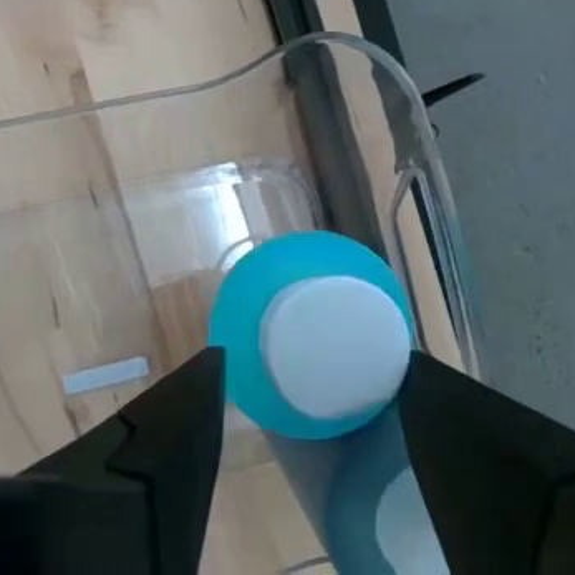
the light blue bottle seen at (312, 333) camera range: 9.6 centimetres
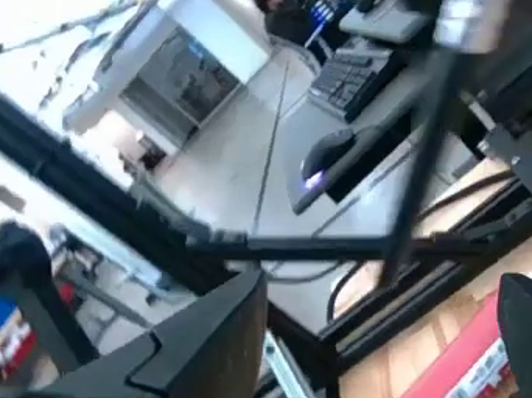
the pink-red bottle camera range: 40.1 centimetres
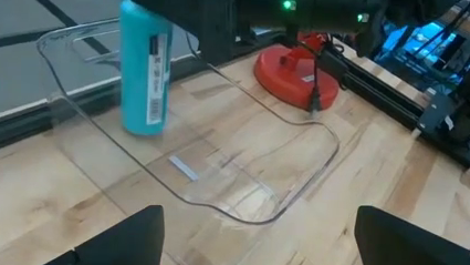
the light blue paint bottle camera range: 34.0 centimetres
